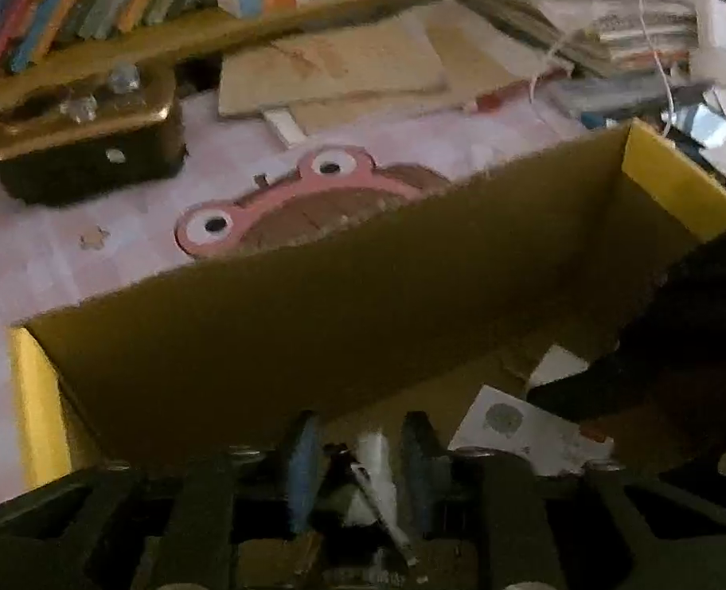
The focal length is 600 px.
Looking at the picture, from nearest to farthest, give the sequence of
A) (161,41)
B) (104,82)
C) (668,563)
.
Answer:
(668,563) < (104,82) < (161,41)

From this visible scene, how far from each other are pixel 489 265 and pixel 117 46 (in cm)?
40.7

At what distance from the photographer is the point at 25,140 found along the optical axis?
13.15 inches

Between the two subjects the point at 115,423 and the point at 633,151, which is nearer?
the point at 115,423

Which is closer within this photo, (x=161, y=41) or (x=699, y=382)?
(x=699, y=382)

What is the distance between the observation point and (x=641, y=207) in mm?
224

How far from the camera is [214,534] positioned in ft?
0.239

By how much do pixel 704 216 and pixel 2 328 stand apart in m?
0.355

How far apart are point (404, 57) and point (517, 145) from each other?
141 mm

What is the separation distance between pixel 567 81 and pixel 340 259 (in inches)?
14.17

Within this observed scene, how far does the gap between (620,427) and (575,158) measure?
12.3cm

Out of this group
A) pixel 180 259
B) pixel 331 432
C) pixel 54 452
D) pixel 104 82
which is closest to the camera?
pixel 54 452

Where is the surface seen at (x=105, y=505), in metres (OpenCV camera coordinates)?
(-0.038, 0.031, 0.078)

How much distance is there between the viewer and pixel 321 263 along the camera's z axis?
18.7 centimetres

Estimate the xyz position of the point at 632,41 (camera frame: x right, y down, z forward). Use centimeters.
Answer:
(23.5, -21.8, 44.6)

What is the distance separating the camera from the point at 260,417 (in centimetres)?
23.2

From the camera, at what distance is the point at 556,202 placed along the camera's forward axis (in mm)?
222

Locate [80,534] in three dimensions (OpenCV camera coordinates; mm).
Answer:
(-38, 32, 69)

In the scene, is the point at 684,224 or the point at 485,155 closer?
the point at 684,224

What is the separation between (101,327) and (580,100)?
403 mm

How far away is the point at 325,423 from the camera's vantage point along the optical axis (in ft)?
0.845

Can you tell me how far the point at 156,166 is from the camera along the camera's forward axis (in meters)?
0.372

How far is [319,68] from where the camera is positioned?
464mm
